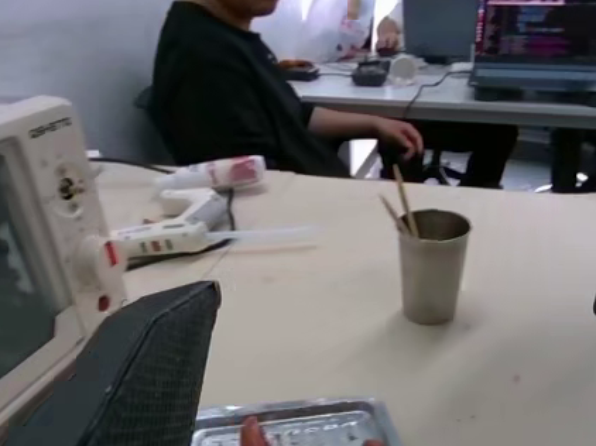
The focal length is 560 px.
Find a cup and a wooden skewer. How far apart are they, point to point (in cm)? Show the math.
Cup: pixel (434, 254), depth ~ 44.4 cm
Wooden skewer: pixel (406, 205), depth ~ 48.6 cm
Difference across the image ~ 4.9 cm
Depth difference = 48.6 - 44.4 = 4.2 cm
Distance = sqrt(difference across the image**2 + depth difference**2) = sqrt(4.9**2 + 4.2**2) = 6.5 cm
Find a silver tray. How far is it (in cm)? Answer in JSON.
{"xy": [318, 436], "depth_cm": 34.8}
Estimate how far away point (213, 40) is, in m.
0.976
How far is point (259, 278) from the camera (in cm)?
53.6
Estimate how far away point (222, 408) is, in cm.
36.5
